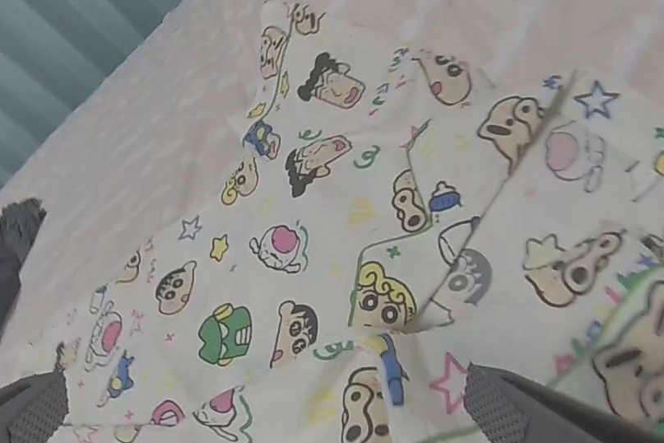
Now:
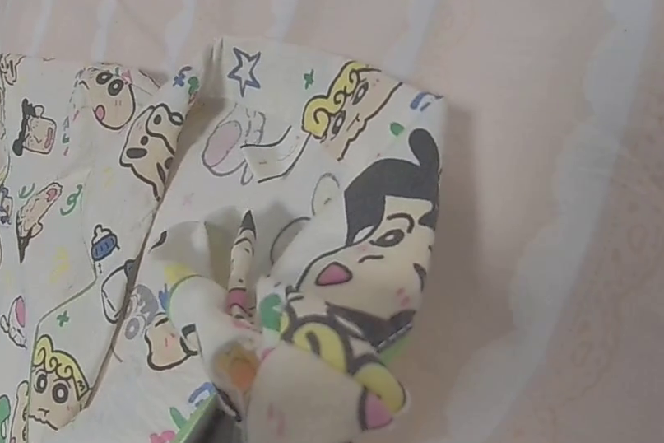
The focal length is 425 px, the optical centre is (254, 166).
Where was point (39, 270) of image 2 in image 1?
[327, 208]
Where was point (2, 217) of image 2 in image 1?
[263, 150]
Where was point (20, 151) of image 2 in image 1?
[307, 96]
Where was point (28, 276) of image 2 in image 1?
[308, 210]
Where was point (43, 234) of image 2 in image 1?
[330, 178]
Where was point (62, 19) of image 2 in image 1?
out of view
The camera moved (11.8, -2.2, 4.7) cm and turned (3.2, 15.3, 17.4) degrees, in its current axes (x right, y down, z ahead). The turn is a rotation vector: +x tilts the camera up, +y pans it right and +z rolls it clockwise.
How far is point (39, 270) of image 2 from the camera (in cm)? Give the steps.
Match in image 1: (327, 208)
Lens distortion: too large to triangulate
Estimated depth ≈ 24.3 cm
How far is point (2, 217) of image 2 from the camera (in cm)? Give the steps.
Match in image 1: (263, 150)
Lens distortion: too large to triangulate
Estimated depth ≈ 31.4 cm
